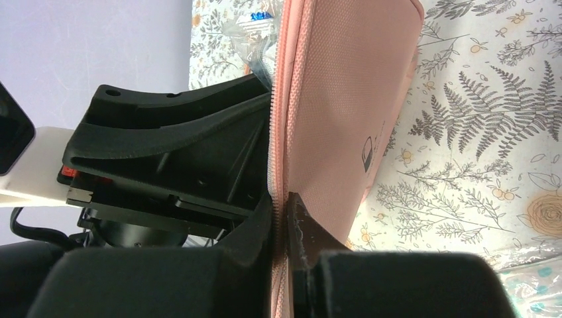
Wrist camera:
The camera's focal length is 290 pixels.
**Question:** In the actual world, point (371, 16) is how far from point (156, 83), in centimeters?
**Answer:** The distance is about 69.8 centimeters.

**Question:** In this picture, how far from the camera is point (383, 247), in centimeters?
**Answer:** Looks like 40.2 centimeters.

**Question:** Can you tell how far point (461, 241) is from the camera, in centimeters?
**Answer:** I'd say 33.4 centimeters.

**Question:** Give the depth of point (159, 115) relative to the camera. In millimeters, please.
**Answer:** The depth is 162 millimeters.

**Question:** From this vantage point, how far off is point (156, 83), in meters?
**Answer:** About 0.725 meters.

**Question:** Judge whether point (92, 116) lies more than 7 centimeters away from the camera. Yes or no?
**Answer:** yes

